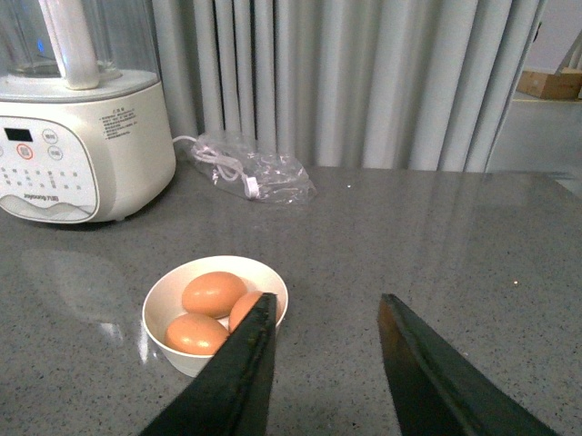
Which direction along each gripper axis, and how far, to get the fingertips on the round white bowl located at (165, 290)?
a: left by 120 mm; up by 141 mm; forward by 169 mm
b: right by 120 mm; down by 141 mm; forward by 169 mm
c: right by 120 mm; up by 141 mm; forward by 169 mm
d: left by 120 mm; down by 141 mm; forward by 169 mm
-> d: left by 120 mm; down by 141 mm; forward by 169 mm
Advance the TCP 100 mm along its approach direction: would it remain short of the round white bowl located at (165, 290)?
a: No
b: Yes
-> b: Yes
